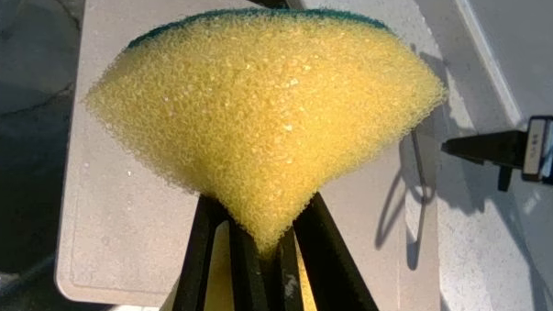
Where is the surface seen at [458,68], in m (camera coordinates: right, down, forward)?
(0.153, -0.073, 0.532)

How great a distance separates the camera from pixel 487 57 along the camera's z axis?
521 mm

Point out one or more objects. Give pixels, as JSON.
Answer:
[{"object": "yellow sponge", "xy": [263, 94]}]

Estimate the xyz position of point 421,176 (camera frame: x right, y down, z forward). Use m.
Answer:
(0.112, 0.017, 0.480)

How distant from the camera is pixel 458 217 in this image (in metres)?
0.506

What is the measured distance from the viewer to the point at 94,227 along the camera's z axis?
0.941ft

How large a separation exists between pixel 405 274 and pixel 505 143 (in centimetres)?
11.7

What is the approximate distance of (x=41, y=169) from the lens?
0.442 metres

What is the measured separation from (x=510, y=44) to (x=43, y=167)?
0.387 meters

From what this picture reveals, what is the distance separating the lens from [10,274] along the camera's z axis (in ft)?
1.343

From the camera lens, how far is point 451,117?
1.754 feet

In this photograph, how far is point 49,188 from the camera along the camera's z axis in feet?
1.457

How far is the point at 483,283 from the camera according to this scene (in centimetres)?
51.7

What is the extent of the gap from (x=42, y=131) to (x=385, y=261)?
275 mm
